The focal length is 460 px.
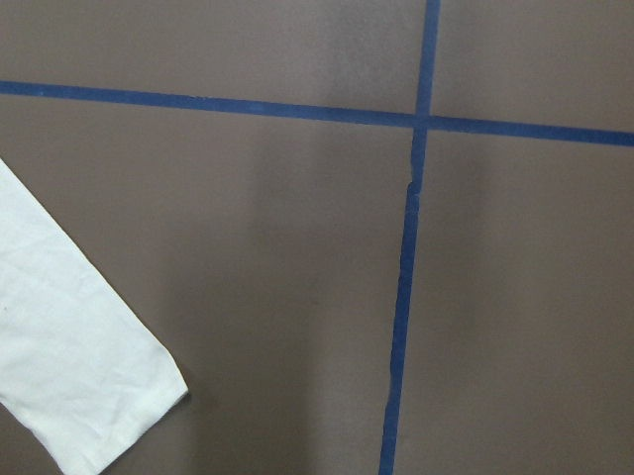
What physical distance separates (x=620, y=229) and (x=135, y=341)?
1.173 ft

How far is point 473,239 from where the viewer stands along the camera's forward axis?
0.327 meters

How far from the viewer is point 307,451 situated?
33.0cm

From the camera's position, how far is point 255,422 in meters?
0.333

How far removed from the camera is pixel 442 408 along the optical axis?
0.325 meters

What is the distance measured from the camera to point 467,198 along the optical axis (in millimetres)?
327

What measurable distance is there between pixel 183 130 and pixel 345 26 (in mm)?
142

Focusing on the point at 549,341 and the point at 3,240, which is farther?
the point at 3,240

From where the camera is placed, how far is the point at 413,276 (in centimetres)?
32.9

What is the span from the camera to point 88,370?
1.115 feet

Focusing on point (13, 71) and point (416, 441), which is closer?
point (416, 441)

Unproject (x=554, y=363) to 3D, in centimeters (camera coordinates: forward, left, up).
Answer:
(32.1, -16.6, -9.0)

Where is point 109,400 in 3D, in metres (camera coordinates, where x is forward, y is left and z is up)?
(0.338, 0.154, -0.121)

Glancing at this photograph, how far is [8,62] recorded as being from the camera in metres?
0.352

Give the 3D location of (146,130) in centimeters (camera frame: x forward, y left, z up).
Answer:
(34.4, 12.9, 8.0)

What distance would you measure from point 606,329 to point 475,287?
3.73 inches

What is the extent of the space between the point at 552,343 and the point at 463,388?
7.0 cm

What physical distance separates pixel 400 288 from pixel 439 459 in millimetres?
124

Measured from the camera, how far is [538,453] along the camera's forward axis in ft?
1.051

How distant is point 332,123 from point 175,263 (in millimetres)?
155
